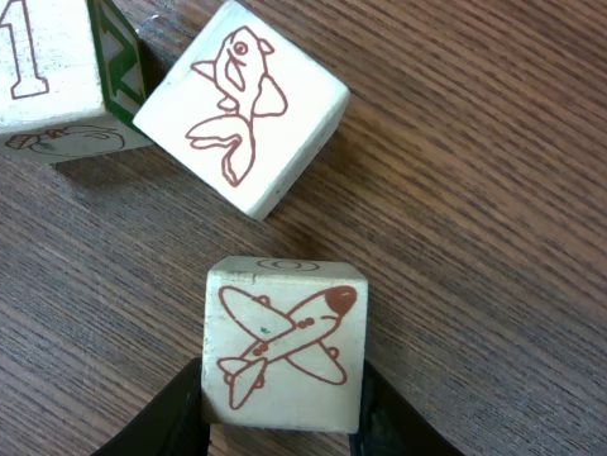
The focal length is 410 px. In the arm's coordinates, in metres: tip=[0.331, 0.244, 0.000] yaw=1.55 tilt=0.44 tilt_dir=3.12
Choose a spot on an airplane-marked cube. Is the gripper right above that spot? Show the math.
Airplane-marked cube: pixel (286, 304)
Where the gripper would land: (279, 377)
Gap right in the picture ≈ 0.002 m
Gap up in the picture ≈ 0.020 m
Picture right, in the arm's axes = (cos(yaw), sin(yaw)) = (cos(1.55), sin(1.55)) = (0.021, 1.000)
Picture up, in the arm's axes = (-sin(yaw), cos(yaw)) = (-1.000, 0.021)
Move = gap right · picture right + gap up · picture up = 0.002 · (0.021, 1.000) + 0.020 · (-1.000, 0.021) = (-0.020, 0.002) m
Goal = tip + move = (0.331, 0.244) + (-0.020, 0.002) = (0.311, 0.246) m
Distance to move = √((-0.020)² + 0.002²) = 0.02010 m
Lined up (within 0.02 m)? 0.02010 ≥ 0.02, so no
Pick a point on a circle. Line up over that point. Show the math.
Circle: pixel (294, 267)
Where the gripper would land: (279, 377)
Gap right in the picture ≈ 0.003 m
Gap up in the picture ≈ 0.026 m
Picture right, in the arm's axes = (cos(yaw), sin(yaw)) = (cos(1.55), sin(1.55)) = (0.021, 1.000)
Picture up, in the arm's axes = (-sin(yaw), cos(yaw)) = (-1.000, 0.021)
Move = gap right · picture right + gap up · picture up = 0.003 · (0.021, 1.000) + 0.026 · (-1.000, 0.021) = (-0.026, 0.004) m
Goal = tip + move = (0.331, 0.244) + (-0.026, 0.004) = (0.305, 0.248) m
Distance to move = √((-0.026)² + 0.004²) = 0.026 m
Lined up to begin with (within 0.02 m)? 0.026 ≥ 0.02, so no
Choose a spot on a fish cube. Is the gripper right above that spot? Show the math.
Fish cube: pixel (240, 113)
Where the gripper would land: (279, 377)
Gap right in the picture ≈ -0.007 m
Gap up in the picture ≈ 0.056 m
Picture right, in the arm's axes = (cos(yaw), sin(yaw)) = (cos(1.55), sin(1.55)) = (0.021, 1.000)
Picture up, in the arm's axes = (-sin(yaw), cos(yaw)) = (-1.000, 0.021)
Move = gap right · picture right + gap up · picture up = -0.007 · (0.021, 1.000) + 0.056 · (-1.000, 0.021) = (-0.056, -0.006) m
Goal = tip + move = (0.331, 0.244) + (-0.056, -0.006) = (0.275, 0.238) m
Distance to move = √((-0.056)² + (-0.006)²) = 0.056 m
Lined up (within 0.02 m)? 0.056 ≥ 0.02, so no
